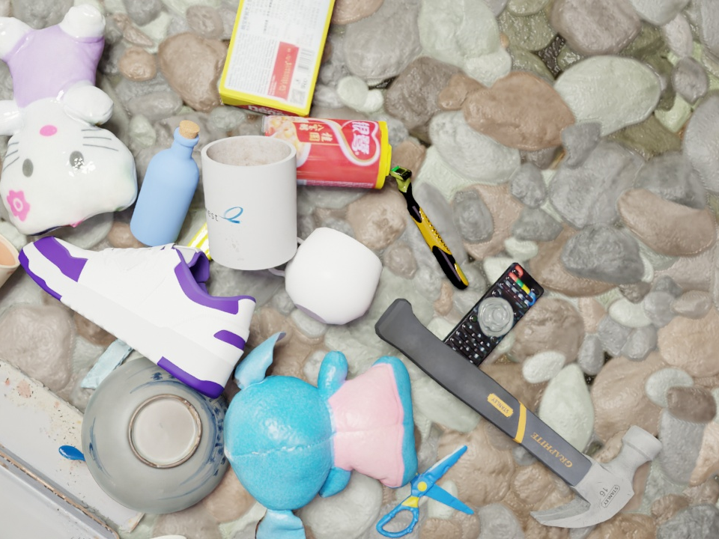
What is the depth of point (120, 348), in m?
0.680
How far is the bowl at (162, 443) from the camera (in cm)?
64.6
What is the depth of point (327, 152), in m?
0.647
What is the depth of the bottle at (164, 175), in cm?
64.5
